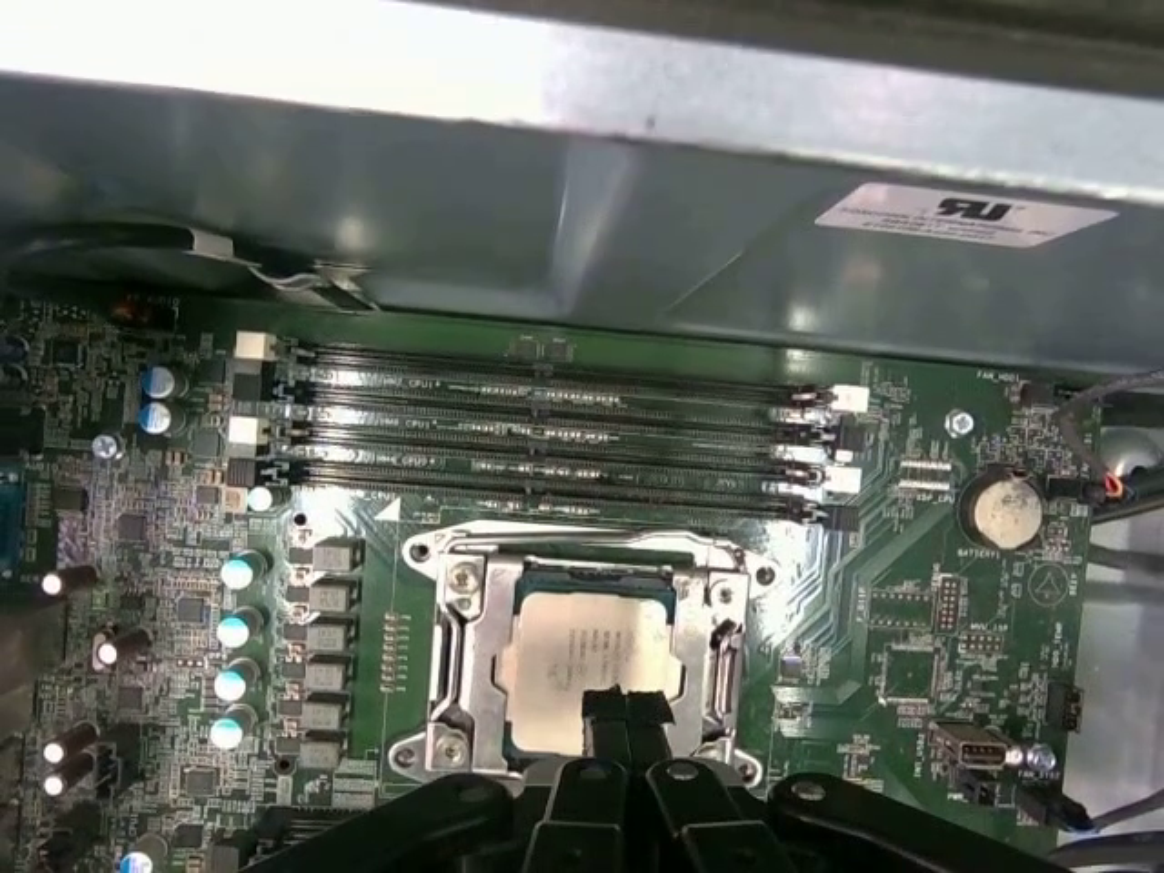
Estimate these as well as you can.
Please report the distance between the lens and the round coin battery at column 1003, row 510. A rough figure will do.
It's 20 centimetres away.

How far off is the cpu at column 597, row 659 from the round coin battery at column 1003, row 510? A rough figure will do.
About 12 centimetres apart.

Exceeds 4 centimetres in width: the round coin battery at column 1003, row 510?
No

